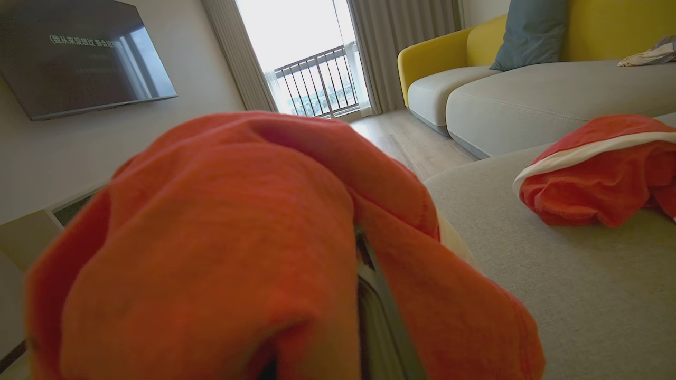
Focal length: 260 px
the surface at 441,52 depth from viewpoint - 2.409 m.
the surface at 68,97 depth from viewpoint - 1.341 m.
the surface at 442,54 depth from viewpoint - 2.413 m.
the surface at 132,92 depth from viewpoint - 1.734 m.
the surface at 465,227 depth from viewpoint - 0.362 m.
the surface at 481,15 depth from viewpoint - 2.504 m.
